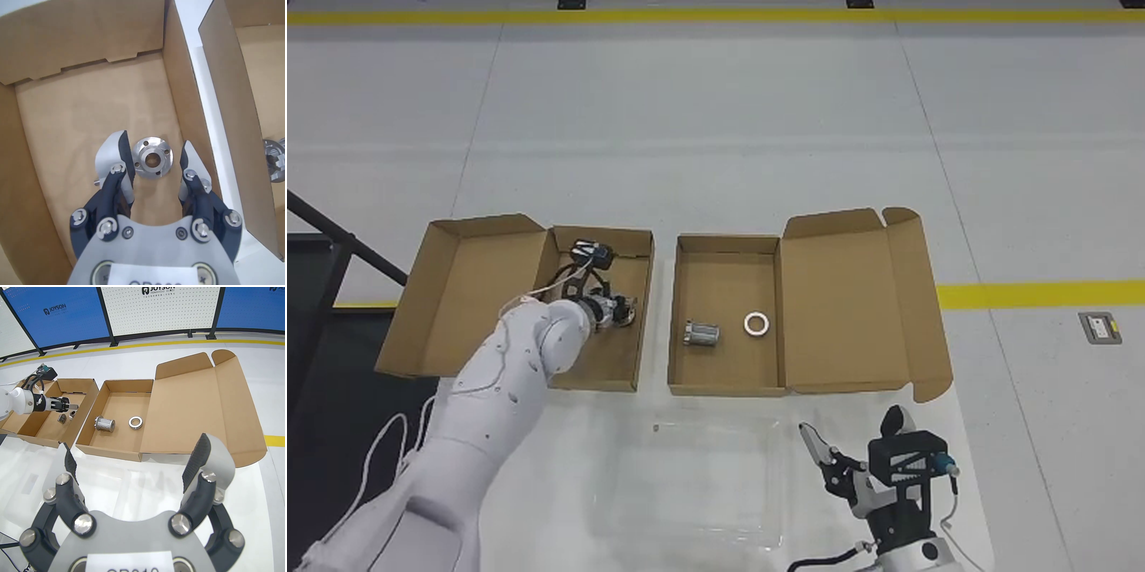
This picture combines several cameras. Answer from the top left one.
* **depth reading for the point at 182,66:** 125 millimeters.
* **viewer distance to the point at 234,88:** 143 millimeters.
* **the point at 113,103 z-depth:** 164 millimeters.
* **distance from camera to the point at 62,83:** 160 millimeters.
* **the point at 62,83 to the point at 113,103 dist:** 67 millimeters.
